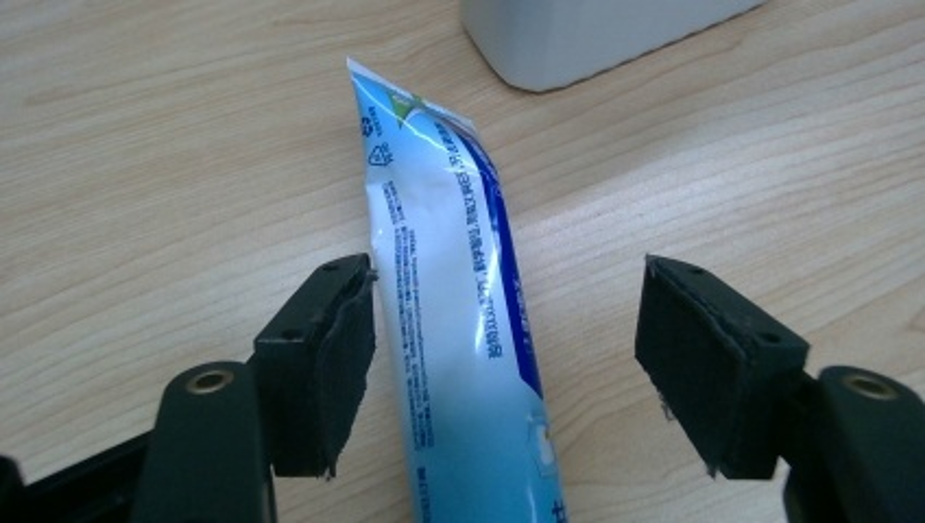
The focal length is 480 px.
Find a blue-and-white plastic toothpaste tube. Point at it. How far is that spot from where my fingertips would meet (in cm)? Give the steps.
Where the fingertips would meet: at (503, 293), depth ≈ 11.4 cm
Blue-and-white plastic toothpaste tube: at (483, 467), depth ≈ 12.2 cm
Forward = object depth - fingertip depth = 12.2 - 11.4 = 0.8 cm
Right of the fingertips ≈ -0.4 cm
Down from the fingertips ≈ 4.6 cm
Total distance = √(forward² + right² + down²) = √(0.8² + (-0.4)² + 4.6²) = 4.7 cm
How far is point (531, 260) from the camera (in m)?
0.172
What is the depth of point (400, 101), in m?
0.155
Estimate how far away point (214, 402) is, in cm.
6.2
